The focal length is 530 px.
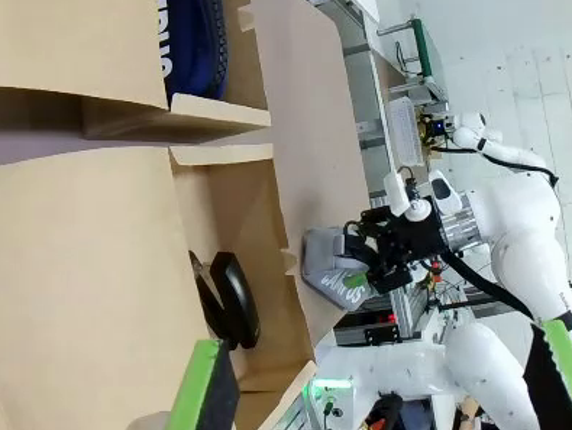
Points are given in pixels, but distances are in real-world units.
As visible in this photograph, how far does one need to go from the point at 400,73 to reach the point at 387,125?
1.337 feet

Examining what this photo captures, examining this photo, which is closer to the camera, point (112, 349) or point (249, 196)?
point (112, 349)

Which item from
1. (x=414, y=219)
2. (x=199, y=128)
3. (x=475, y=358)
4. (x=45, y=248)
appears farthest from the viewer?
(x=475, y=358)

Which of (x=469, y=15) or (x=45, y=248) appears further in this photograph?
(x=469, y=15)

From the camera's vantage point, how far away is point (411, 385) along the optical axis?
981mm

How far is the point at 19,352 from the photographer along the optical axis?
22.4 centimetres

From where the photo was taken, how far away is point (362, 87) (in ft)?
7.247

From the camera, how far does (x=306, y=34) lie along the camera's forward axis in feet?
3.082

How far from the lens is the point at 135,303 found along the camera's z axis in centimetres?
30.6

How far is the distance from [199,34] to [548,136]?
10.862 feet

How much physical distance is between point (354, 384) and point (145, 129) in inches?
29.44

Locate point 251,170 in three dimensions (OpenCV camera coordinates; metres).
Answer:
(-0.037, -0.047, 0.547)

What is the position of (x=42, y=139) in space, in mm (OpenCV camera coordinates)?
(-182, -55, 361)

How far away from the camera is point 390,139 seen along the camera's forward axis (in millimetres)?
2096

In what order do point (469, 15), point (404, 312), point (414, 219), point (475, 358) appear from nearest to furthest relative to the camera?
point (414, 219) → point (475, 358) → point (404, 312) → point (469, 15)

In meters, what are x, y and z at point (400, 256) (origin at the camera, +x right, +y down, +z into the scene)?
(0.169, 0.063, 0.764)

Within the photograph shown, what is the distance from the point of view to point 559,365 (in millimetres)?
105

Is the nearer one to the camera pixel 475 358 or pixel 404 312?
pixel 475 358

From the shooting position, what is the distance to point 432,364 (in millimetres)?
975

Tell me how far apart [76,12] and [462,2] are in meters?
3.657

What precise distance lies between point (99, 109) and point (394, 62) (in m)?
2.136

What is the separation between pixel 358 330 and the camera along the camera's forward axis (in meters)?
2.261

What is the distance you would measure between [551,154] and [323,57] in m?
2.775
